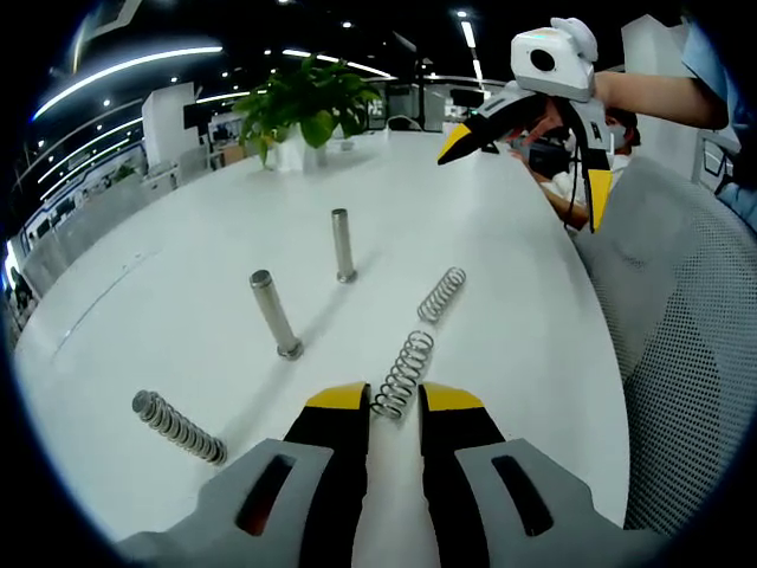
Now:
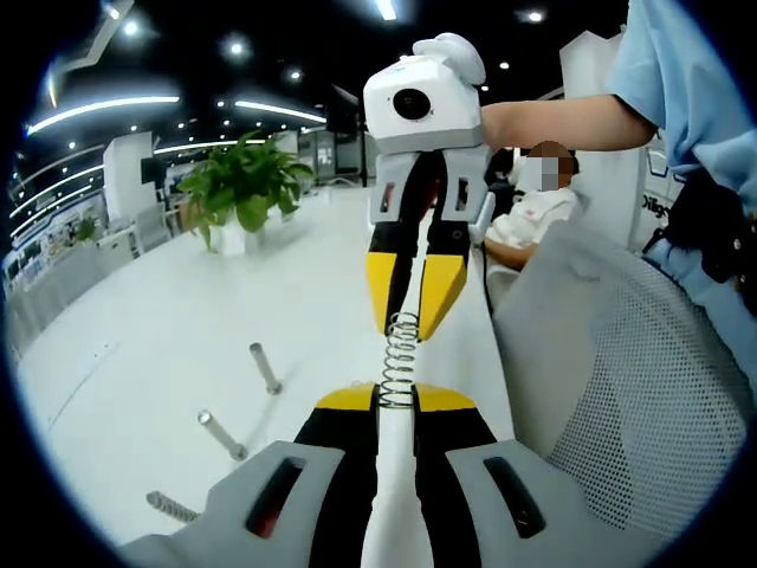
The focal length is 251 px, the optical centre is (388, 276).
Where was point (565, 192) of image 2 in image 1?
[626, 159]
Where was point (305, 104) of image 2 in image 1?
[358, 54]
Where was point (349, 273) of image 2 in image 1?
[421, 190]
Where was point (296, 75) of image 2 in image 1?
[348, 25]
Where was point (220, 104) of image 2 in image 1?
[267, 53]
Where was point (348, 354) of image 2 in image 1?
[431, 251]
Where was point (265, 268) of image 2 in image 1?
[327, 181]
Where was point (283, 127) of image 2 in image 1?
hidden
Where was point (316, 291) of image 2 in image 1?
[387, 200]
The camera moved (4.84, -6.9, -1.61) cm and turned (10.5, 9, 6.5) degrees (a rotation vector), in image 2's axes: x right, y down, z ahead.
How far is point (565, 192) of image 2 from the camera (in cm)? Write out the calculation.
Match in image 1: (626, 159)
Lens distortion: too large to triangulate
Estimated depth ≈ 69.6 cm
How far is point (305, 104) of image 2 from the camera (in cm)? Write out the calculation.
Match in image 1: (358, 54)
Lens distortion: too large to triangulate
Estimated depth ≈ 427.9 cm
